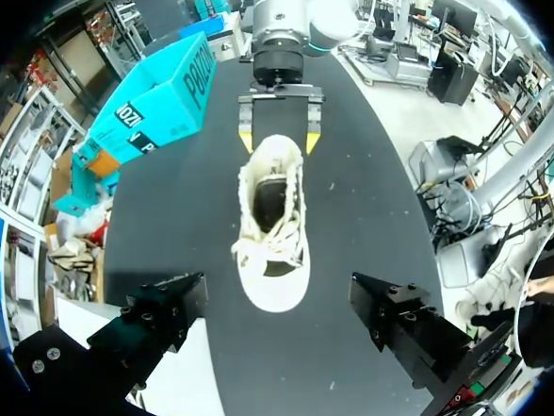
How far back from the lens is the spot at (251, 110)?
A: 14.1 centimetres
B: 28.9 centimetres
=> B: 28.9 centimetres
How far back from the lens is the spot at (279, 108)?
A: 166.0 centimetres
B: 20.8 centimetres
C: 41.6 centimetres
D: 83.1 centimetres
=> C: 41.6 centimetres
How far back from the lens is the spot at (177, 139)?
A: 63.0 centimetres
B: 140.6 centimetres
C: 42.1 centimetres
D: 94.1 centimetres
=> C: 42.1 centimetres
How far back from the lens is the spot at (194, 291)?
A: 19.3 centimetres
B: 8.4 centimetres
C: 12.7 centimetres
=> B: 8.4 centimetres
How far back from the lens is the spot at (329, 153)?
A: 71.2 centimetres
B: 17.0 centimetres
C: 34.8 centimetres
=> C: 34.8 centimetres
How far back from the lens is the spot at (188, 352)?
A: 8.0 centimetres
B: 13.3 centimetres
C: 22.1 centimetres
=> C: 22.1 centimetres
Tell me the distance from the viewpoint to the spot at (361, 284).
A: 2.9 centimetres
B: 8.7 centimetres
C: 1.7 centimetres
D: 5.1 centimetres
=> B: 8.7 centimetres
